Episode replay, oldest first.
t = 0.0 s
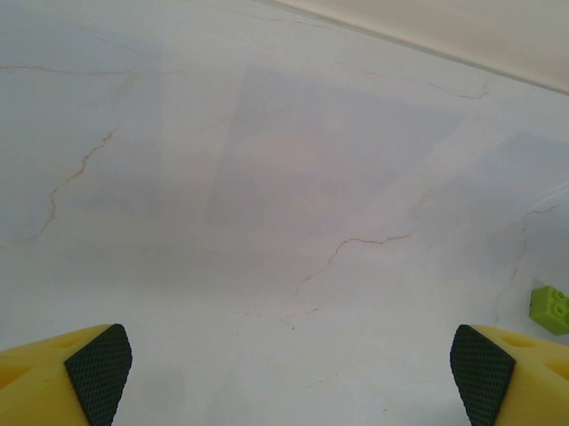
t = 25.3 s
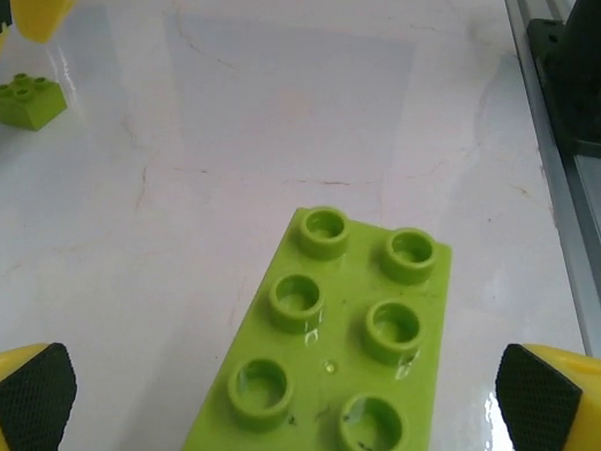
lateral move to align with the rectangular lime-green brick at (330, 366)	right 0.7 cm
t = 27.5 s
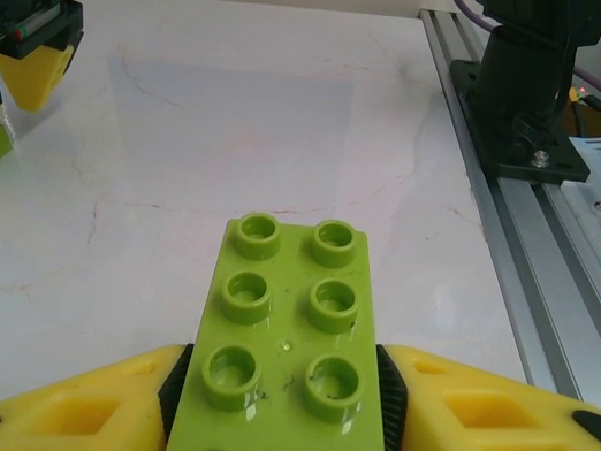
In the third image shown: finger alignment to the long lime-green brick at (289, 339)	right 0.1 cm and up 1.4 cm
